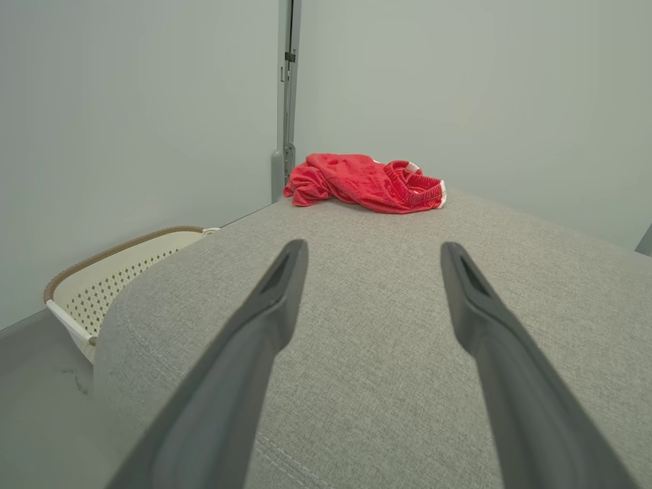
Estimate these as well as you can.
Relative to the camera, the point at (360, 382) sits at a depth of 24.0 centimetres.
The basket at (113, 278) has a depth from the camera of 68.2 centimetres.
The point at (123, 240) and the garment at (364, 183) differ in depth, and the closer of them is the garment at (364, 183).
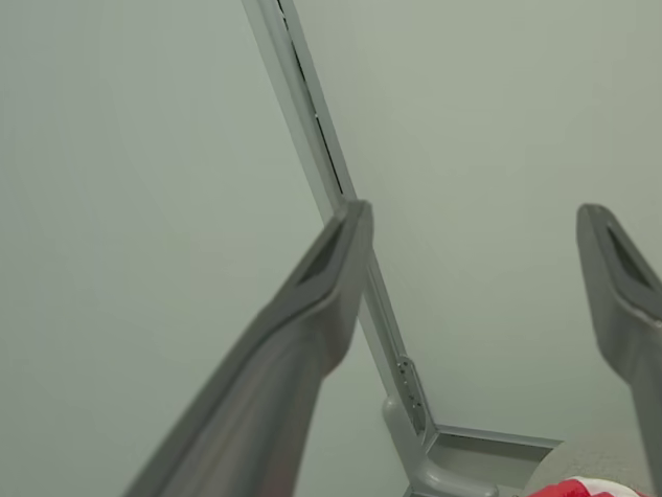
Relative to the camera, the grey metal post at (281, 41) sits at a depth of 68.2 centimetres.
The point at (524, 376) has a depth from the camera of 81.3 centimetres.
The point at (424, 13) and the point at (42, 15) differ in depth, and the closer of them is the point at (42, 15).
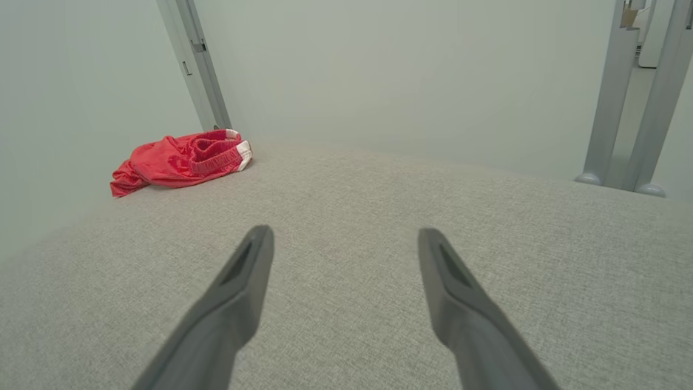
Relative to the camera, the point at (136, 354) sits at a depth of 25.5 centimetres.
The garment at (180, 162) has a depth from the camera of 49.6 centimetres.
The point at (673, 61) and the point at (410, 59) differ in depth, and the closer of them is the point at (673, 61).
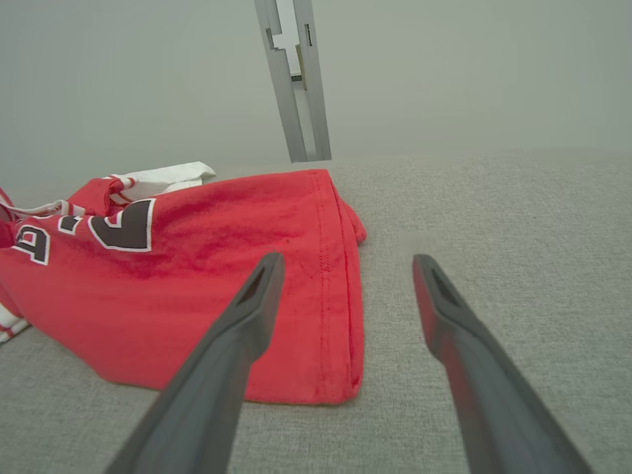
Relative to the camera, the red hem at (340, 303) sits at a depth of 20.6 centimetres.
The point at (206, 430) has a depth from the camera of 5.9 centimetres.
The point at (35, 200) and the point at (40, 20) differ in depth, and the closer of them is the point at (35, 200).
